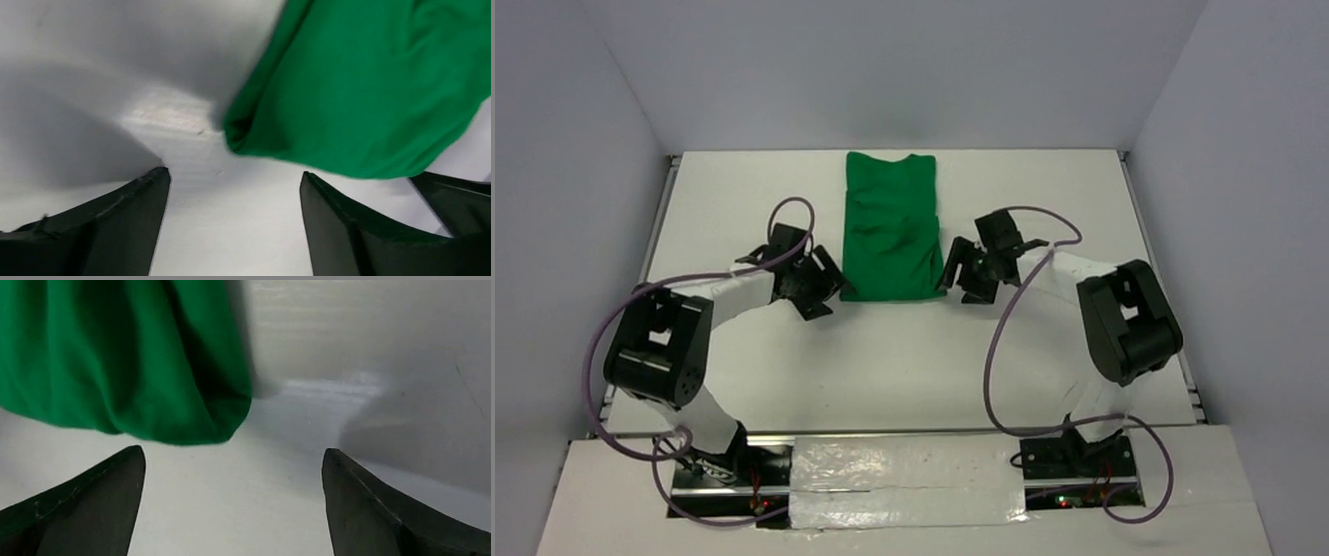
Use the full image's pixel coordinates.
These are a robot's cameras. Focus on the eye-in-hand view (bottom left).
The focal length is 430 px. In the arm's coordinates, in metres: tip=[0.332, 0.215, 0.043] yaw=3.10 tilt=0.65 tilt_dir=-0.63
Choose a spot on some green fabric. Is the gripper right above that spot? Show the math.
Green fabric: pixel (55, 288)
Going straight down, the gripper lands at: (265, 427)
Gap right in the picture ≈ -0.054 m
Gap up in the picture ≈ 0.056 m
Picture right, in the arm's axes = (cos(yaw), sin(yaw)) = (cos(3.10), sin(3.10)) = (-0.999, 0.042)
Picture up, in the arm's axes = (-sin(yaw), cos(yaw)) = (-0.042, -0.999)
Move = gap right × picture right + gap up × picture up = -0.054 × (-0.999, 0.042) + 0.056 × (-0.042, -0.999) = (0.052, -0.058) m
Target = tip + move = (0.332, 0.215) + (0.052, -0.058) = (0.384, 0.157) m
Distance to move = √(0.052² + (-0.058)²) = 0.078 m
Lined up (within 0.02 m)? 0.078 ≥ 0.02, so no
